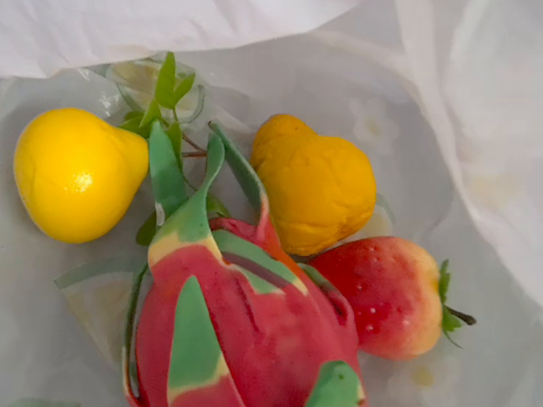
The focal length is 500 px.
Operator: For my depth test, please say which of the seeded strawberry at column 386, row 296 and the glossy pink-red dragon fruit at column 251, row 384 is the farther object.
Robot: The seeded strawberry
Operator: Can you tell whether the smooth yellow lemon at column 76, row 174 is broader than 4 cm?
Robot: Yes
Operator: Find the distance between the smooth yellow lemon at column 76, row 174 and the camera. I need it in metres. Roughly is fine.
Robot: About 0.22 m
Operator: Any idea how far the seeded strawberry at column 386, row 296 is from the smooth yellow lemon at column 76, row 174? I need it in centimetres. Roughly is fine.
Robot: About 16 cm
